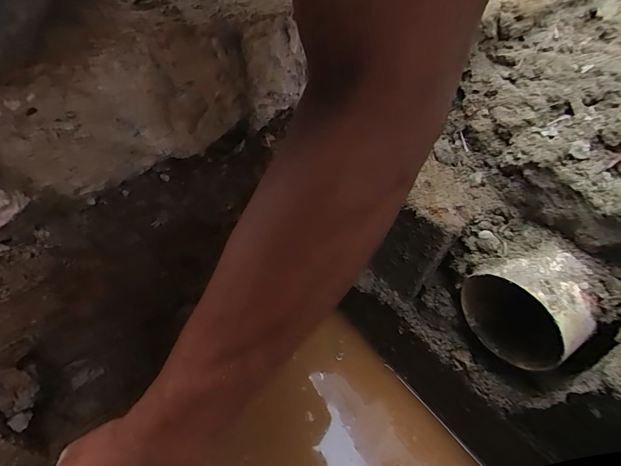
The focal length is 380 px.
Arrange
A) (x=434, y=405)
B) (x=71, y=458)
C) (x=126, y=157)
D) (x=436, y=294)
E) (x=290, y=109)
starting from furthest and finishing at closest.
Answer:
(x=434, y=405), (x=436, y=294), (x=290, y=109), (x=126, y=157), (x=71, y=458)

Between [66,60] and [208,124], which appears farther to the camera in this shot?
[208,124]

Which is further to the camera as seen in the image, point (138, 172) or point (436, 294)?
point (436, 294)

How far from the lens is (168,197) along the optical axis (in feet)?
1.202

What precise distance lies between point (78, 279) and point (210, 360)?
0.188 meters

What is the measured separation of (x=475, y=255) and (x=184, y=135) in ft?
1.036

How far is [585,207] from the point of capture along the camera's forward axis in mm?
352

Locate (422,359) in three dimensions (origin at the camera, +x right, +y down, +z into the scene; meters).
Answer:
(0.149, 0.167, 0.507)

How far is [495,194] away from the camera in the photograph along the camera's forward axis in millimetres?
418

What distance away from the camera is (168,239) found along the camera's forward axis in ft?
1.204

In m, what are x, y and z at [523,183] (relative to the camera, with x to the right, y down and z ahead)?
(0.217, -0.051, 0.389)

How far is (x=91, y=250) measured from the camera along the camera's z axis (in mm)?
329

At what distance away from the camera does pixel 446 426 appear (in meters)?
0.538

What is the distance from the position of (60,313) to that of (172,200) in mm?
135

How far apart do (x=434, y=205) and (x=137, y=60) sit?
0.305 m

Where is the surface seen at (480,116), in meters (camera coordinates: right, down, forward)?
(0.182, -0.125, 0.411)

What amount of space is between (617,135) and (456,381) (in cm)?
31.2

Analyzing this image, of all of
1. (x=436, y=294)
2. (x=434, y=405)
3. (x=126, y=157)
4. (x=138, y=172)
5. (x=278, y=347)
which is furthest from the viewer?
(x=434, y=405)

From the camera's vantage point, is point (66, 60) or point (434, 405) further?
point (434, 405)

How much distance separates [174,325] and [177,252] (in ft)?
0.350

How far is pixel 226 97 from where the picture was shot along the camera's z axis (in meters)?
0.347

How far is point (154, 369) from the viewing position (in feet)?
1.384

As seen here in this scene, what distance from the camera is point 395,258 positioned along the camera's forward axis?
47.0cm
